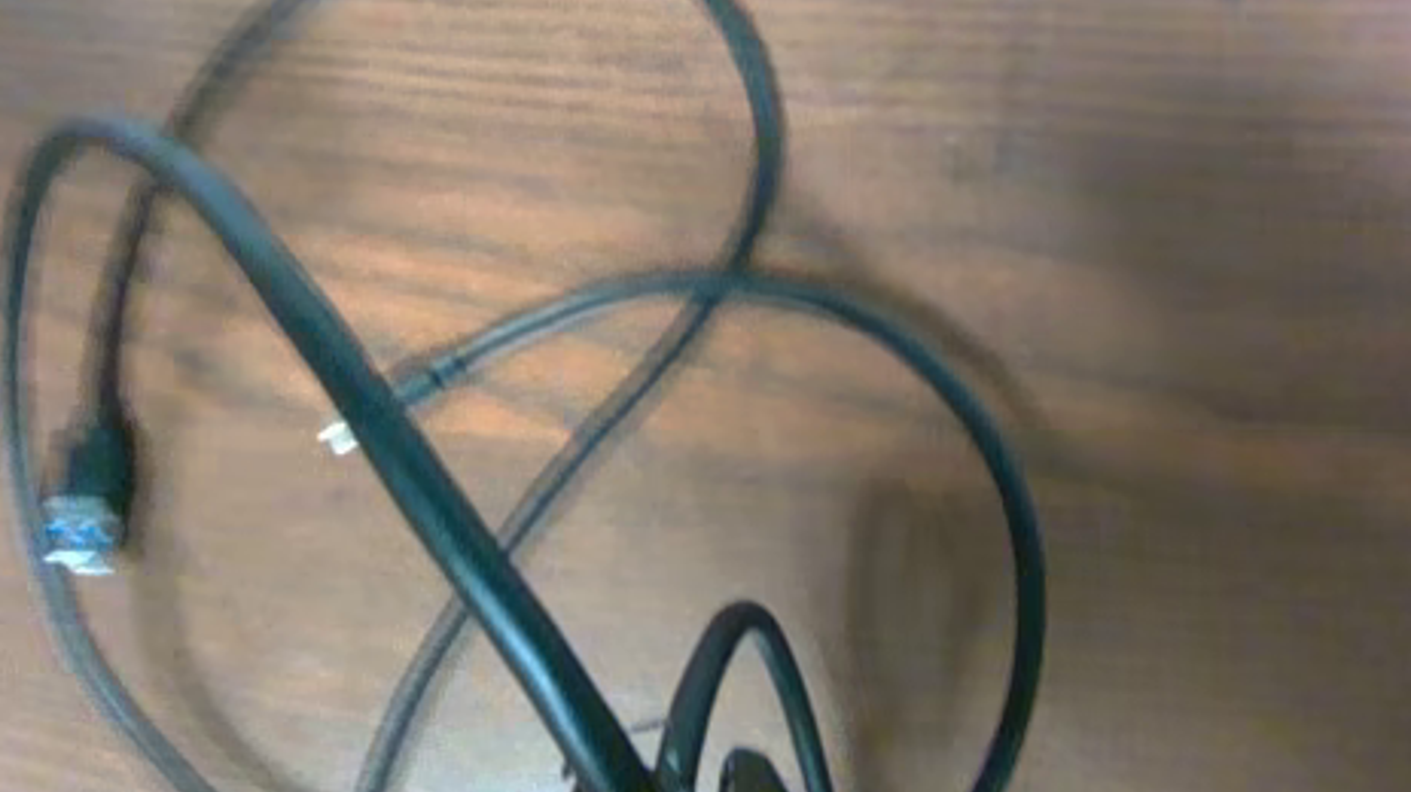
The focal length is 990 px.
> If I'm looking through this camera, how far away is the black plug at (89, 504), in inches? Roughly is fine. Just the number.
9
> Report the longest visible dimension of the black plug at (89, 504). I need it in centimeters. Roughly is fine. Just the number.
4
